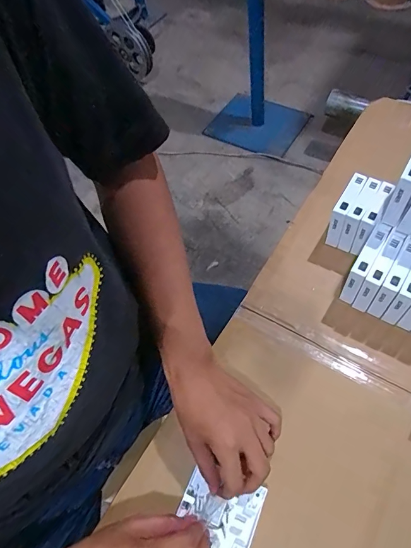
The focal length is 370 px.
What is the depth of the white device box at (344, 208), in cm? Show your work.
Edge pixels: (359, 173), (327, 245)
Physical size ~ 12.4 cm
Size in the image = sqrt((359 - 327)**2 + (245 - 173)**2) = 79 px
Depth = focal length * physical size / size in the image = 370 * 12.4 / 79 = 58.1 cm
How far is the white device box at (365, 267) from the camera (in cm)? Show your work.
Edge pixels: (384, 224), (343, 301)
Physical size ~ 12.7 cm
Size in the image = sqrt((384 - 343)**2 + (301 - 224)**2) = 87 px
Depth = focal length * physical size / size in the image = 370 * 12.7 / 87 = 54.0 cm
